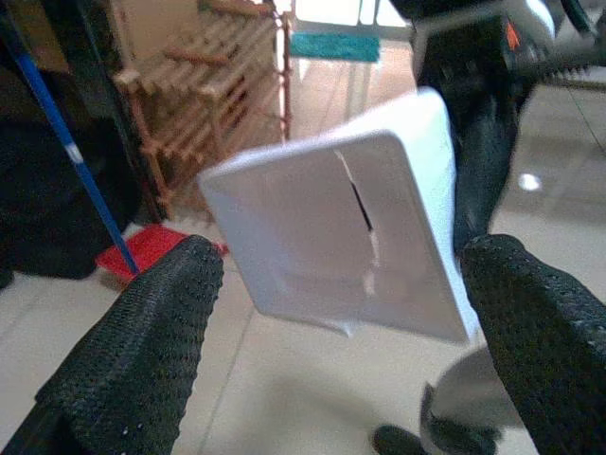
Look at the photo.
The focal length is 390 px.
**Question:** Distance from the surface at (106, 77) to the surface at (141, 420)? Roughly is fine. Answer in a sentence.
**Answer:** It comes to 0.92 m.

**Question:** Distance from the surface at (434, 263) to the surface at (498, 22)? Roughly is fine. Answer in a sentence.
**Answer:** It comes to 0.10 m.

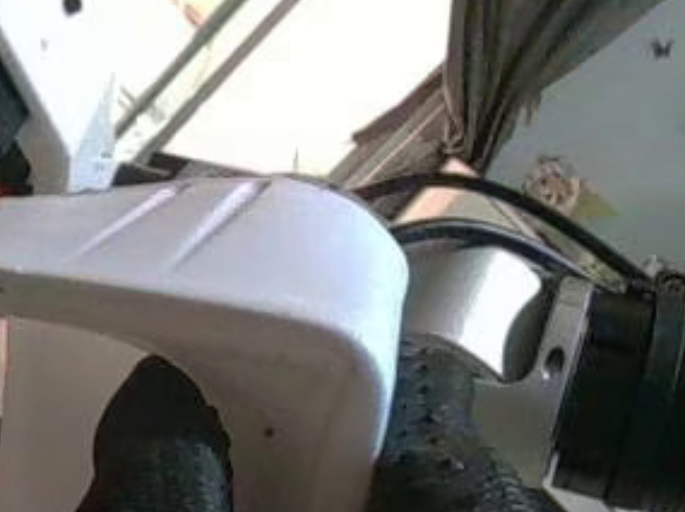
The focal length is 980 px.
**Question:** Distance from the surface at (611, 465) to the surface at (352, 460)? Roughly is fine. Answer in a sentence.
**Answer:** It comes to 0.21 m.

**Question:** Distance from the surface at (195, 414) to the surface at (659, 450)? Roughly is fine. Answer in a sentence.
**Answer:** It comes to 0.22 m.

